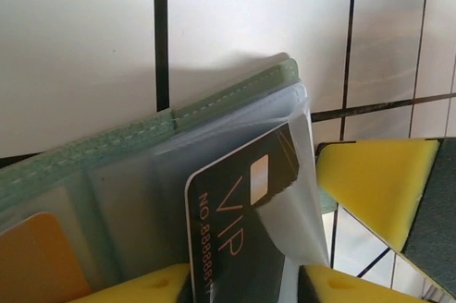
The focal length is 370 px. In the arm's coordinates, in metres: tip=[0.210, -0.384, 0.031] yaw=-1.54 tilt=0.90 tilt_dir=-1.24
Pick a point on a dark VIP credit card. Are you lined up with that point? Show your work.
Dark VIP credit card: pixel (236, 229)
Spot straight below the gripper: (233, 273)
Error right in the picture: about 0.001 m
Error up in the picture: about 0.013 m
Picture right, in the arm's axes = (cos(yaw), sin(yaw)) = (cos(-1.54), sin(-1.54)) = (0.031, -1.000)
Picture up, in the arm's axes = (-sin(yaw), cos(yaw)) = (1.000, 0.031)
Move = error right * picture right + error up * picture up = 0.001 * (0.031, -1.000) + 0.013 * (1.000, 0.031) = (0.013, -0.001) m
New position = tip + move = (0.210, -0.384) + (0.013, -0.001) = (0.223, -0.385) m
Length of the move = sqrt(0.013^2 + (-0.001)^2) = 0.013 m
Lined up (within 0.02 m)? 0.013 < 0.02, so yes
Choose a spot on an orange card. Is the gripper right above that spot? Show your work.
Orange card: pixel (13, 266)
Spot straight below the gripper: (233, 273)
Error right in the picture: about -0.045 m
Error up in the picture: about 0.017 m
Picture right, in the arm's axes = (cos(yaw), sin(yaw)) = (cos(-1.54), sin(-1.54)) = (0.031, -1.000)
Picture up, in the arm's axes = (-sin(yaw), cos(yaw)) = (1.000, 0.031)
Move = error right * picture right + error up * picture up = -0.045 * (0.031, -1.000) + 0.017 * (1.000, 0.031) = (0.016, 0.046) m
New position = tip + move = (0.210, -0.384) + (0.016, 0.046) = (0.226, -0.338) m
Length of the move = sqrt(0.016^2 + 0.046^2) = 0.049 m
Lined up (within 0.02 m)? 0.049 >= 0.02, so no
